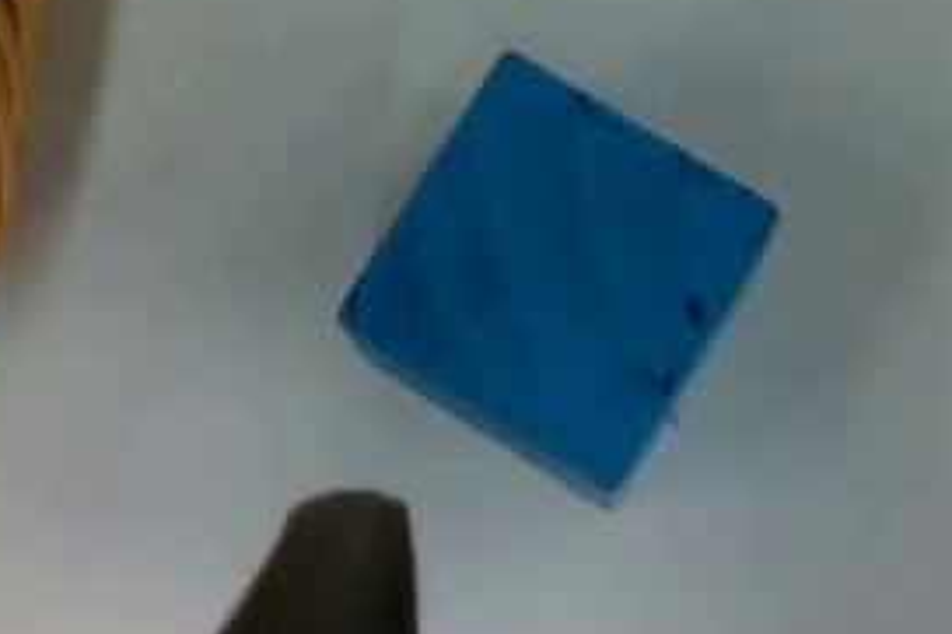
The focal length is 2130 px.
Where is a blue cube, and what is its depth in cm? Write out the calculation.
Pixel: (561, 271)
Edges: (465, 423), (648, 132)
Size in pixels = sqrt((648 - 465)^2 + (423 - 132)^2) = 344 px
True size: about 5.2 cm
Distance from the camera = focal length * true size / size in pixels = 2130 * 5.2 / 344 = 32.2 cm
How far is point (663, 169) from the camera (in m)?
0.32
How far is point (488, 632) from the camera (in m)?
0.35
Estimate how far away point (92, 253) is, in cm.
37.0
